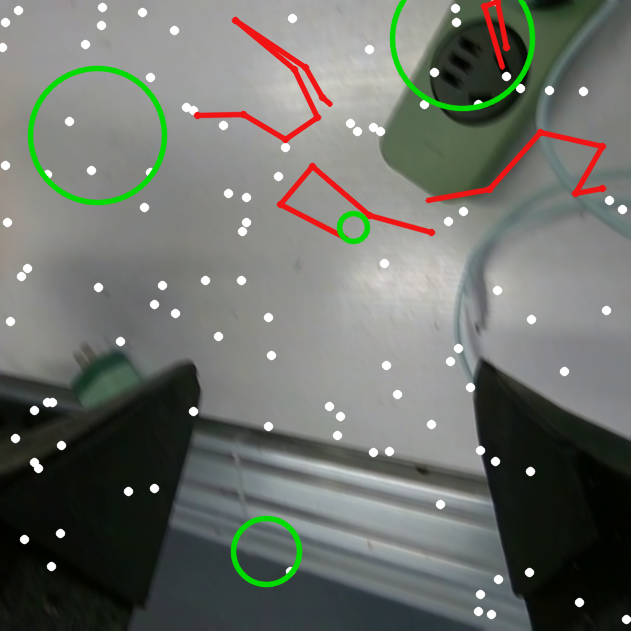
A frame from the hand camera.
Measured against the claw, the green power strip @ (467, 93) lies right.
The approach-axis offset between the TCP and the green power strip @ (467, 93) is 10.8 cm.
